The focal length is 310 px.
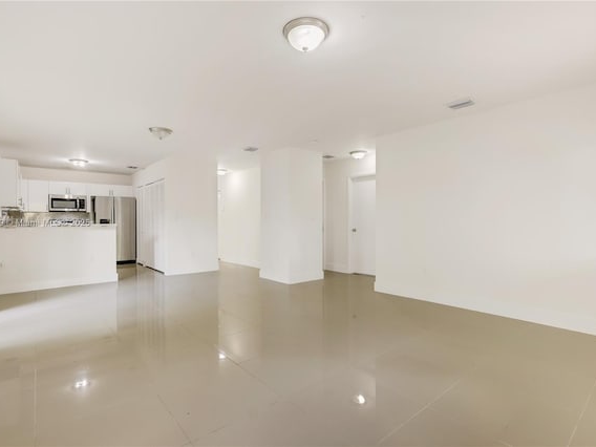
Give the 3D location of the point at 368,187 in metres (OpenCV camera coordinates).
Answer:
(1.54, -0.79, 6.71)

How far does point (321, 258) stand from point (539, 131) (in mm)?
3932

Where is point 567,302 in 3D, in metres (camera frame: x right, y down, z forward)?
(2.96, 0.87, 3.43)

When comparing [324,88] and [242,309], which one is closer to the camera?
[324,88]

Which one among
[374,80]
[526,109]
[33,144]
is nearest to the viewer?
[374,80]

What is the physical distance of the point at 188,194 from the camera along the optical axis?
6.72m

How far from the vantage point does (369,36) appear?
2.31 m

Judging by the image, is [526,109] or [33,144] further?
[33,144]

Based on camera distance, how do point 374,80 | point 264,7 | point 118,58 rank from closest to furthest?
1. point 264,7
2. point 118,58
3. point 374,80

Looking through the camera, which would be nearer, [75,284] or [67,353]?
[67,353]

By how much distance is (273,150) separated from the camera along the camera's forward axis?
19.6 ft

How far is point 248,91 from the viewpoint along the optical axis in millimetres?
3241

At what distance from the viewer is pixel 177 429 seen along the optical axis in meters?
1.72

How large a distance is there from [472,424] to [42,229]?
21.7 feet

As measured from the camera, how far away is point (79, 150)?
584 centimetres

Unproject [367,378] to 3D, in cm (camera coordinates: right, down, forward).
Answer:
(52, 116, 231)

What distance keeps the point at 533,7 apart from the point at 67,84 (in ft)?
13.2

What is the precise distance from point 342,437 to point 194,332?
2045mm

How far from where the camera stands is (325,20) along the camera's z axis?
2.13 metres

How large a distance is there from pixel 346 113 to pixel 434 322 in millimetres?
2767

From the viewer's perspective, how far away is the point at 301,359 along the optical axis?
261 cm

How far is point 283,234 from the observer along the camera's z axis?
5.87 meters

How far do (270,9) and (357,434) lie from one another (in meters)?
2.65
